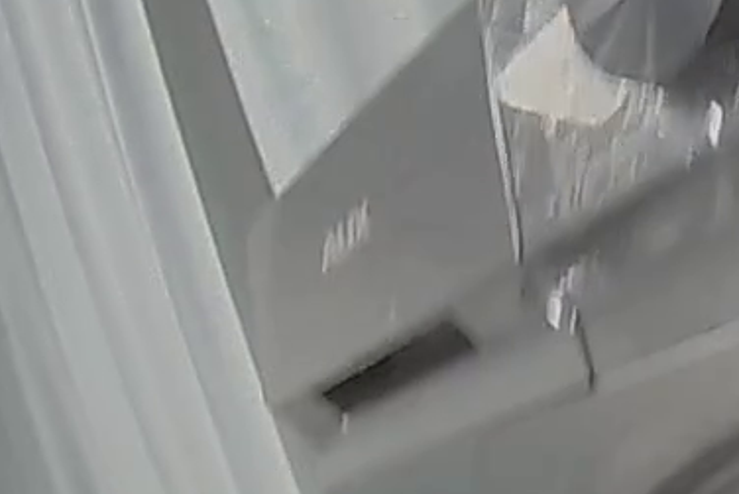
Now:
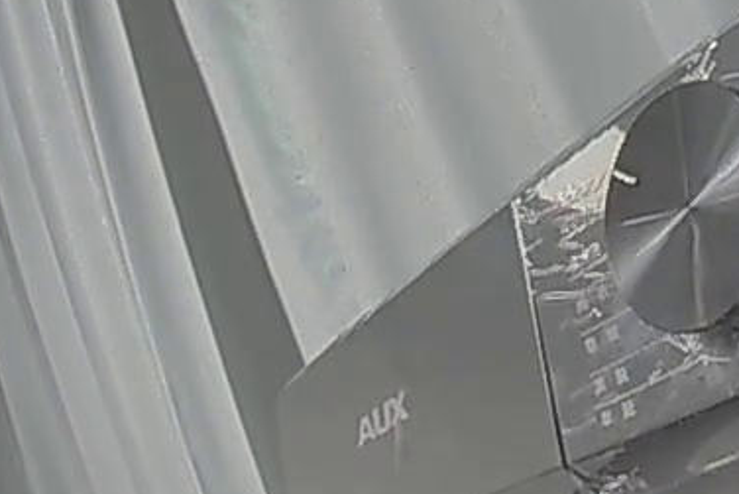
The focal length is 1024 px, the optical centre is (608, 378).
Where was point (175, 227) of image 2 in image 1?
[164, 111]
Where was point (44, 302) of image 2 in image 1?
[34, 194]
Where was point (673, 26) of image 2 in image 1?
out of view
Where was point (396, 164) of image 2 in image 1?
[386, 43]
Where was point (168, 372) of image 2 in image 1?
[156, 260]
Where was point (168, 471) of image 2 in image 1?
[156, 360]
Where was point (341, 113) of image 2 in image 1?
out of view
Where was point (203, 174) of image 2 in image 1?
[192, 58]
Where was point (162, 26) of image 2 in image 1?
out of view
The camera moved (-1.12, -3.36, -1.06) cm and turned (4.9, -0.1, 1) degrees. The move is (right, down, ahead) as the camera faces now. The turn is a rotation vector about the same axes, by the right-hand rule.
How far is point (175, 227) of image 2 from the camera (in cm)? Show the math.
In image 1: (164, 111)
Lens distortion: too large to triangulate
Depth ≈ 141.8 cm
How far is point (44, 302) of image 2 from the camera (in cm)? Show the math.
In image 1: (34, 194)
Lens distortion: too large to triangulate
Depth ≈ 199.2 cm
